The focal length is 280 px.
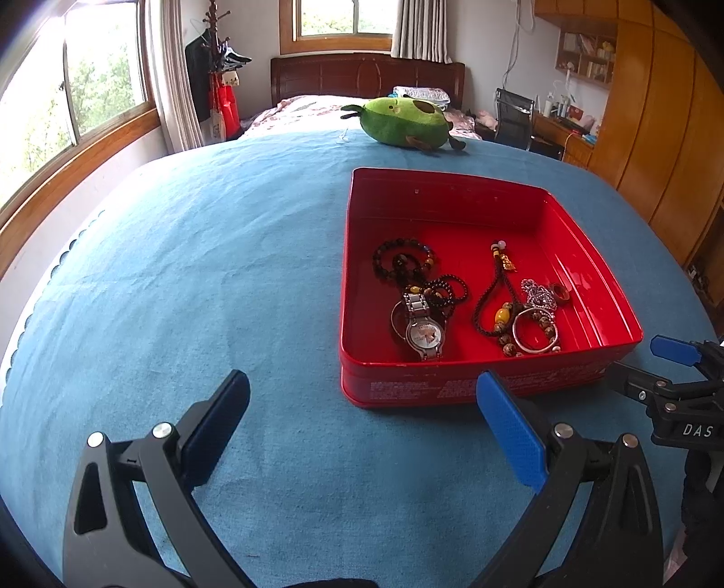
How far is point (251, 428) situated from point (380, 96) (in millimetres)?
2762

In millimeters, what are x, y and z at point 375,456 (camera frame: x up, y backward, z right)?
(-104, -162, 8)

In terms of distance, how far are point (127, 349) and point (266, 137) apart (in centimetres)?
58.4

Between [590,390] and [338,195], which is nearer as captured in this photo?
[590,390]

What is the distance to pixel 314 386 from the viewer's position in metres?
0.19

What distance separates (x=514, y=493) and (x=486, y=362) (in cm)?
11.2

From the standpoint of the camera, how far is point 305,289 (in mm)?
253

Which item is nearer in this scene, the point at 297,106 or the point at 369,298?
the point at 369,298

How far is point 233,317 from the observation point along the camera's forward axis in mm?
230

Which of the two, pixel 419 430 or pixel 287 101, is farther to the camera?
pixel 287 101

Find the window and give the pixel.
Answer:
(68, 113)

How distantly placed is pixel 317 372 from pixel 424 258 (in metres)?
0.16

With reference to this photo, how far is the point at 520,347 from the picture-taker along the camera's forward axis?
0.21 m

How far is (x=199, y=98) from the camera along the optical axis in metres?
1.43

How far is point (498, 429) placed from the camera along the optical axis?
0.275ft

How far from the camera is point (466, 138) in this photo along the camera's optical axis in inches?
23.18

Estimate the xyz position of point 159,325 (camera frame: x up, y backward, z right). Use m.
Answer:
(-0.027, -0.218, -0.198)

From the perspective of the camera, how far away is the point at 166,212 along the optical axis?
355mm
